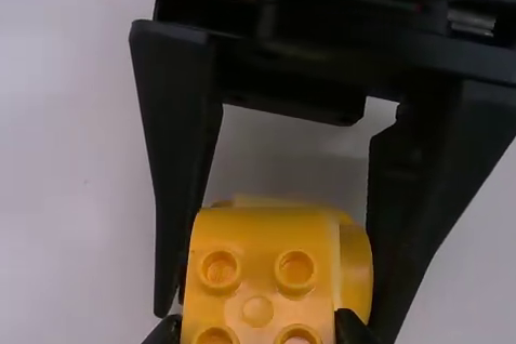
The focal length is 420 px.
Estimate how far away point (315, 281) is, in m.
0.087
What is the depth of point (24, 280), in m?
0.152
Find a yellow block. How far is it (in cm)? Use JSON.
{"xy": [274, 269], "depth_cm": 9.0}
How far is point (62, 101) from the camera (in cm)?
19.6
